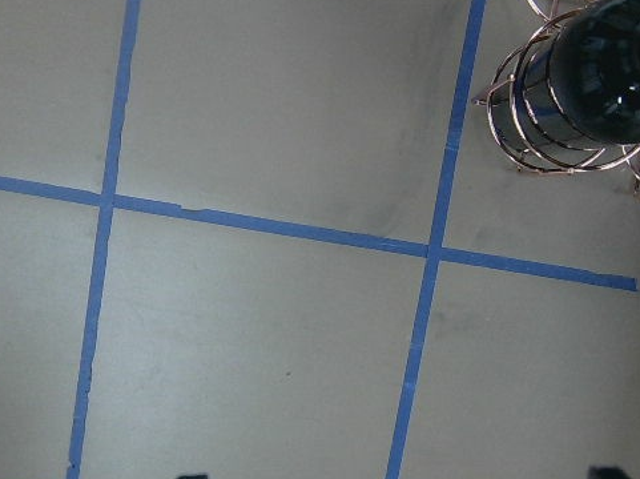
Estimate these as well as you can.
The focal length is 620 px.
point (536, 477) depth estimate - 46.4 centimeters
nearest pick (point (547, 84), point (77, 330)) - point (547, 84)
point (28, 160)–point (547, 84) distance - 36.5 centimeters
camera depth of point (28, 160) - 46.5 centimeters
